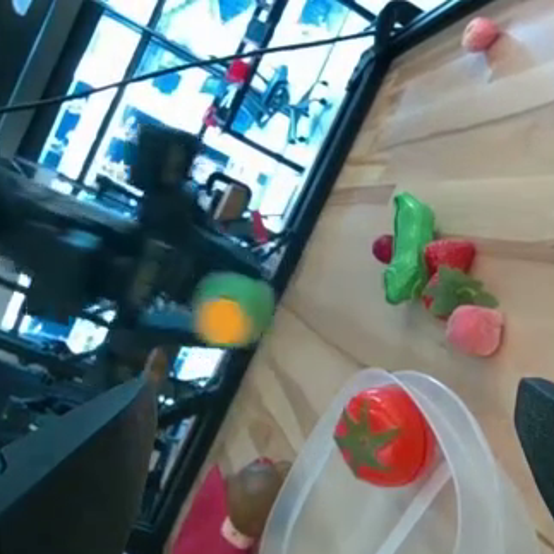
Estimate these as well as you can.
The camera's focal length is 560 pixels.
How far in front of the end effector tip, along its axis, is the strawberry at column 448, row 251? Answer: 26.2 cm
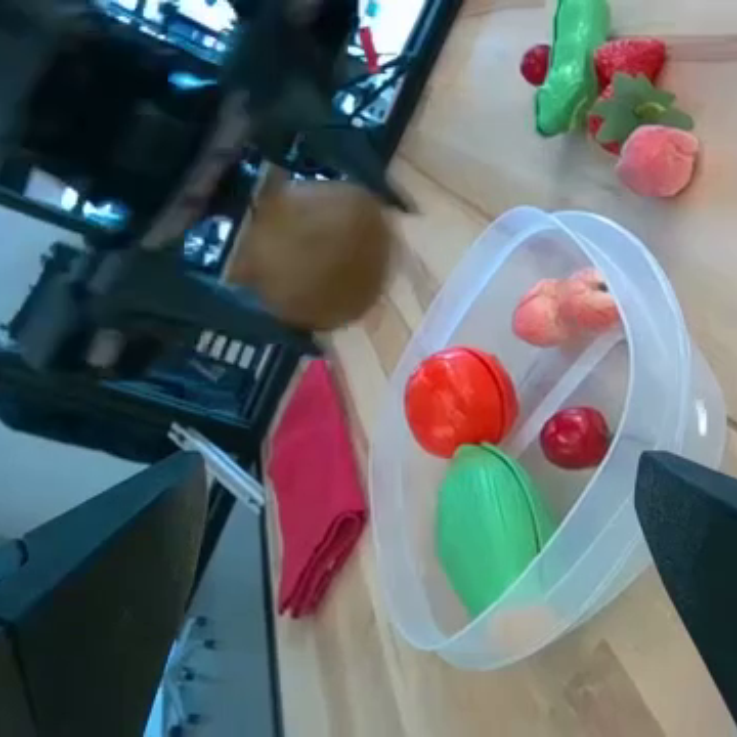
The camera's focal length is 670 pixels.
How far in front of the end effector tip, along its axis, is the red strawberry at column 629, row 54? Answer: 25.2 cm
